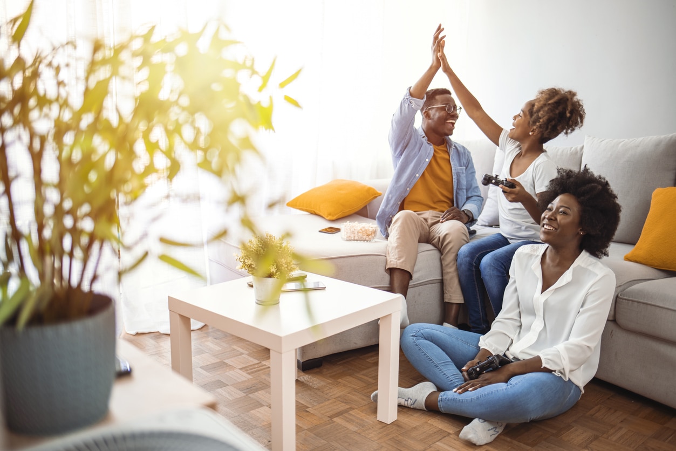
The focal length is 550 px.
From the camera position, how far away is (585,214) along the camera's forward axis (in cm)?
184

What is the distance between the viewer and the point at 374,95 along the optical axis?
12.4ft

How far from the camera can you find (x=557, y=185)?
77.1 inches

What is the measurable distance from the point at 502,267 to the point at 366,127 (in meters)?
1.78

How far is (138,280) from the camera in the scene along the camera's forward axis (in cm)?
263

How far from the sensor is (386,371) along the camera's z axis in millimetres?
1760

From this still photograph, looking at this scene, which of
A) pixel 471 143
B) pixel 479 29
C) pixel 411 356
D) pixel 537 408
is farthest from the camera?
pixel 479 29

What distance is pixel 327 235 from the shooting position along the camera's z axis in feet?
8.45

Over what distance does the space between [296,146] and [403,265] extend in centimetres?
133

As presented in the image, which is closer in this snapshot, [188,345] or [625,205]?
[188,345]

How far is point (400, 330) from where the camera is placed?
2146 mm

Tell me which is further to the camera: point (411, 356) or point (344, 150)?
point (344, 150)

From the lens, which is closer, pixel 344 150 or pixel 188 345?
pixel 188 345

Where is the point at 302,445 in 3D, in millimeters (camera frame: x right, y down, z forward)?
(-105, 647, 1620)

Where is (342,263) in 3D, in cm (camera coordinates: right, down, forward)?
(2, 15, 220)

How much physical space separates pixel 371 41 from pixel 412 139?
4.11 ft

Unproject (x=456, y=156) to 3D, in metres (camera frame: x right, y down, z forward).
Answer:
(0.60, -0.35, 2.81)

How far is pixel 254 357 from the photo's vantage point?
2273 millimetres

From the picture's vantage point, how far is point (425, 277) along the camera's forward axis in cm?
241

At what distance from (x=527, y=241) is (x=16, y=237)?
2.14 m

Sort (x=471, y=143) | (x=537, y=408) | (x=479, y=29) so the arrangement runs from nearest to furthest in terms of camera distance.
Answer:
(x=537, y=408) → (x=471, y=143) → (x=479, y=29)

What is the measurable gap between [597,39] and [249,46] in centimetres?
199

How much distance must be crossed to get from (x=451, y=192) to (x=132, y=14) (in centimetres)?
174
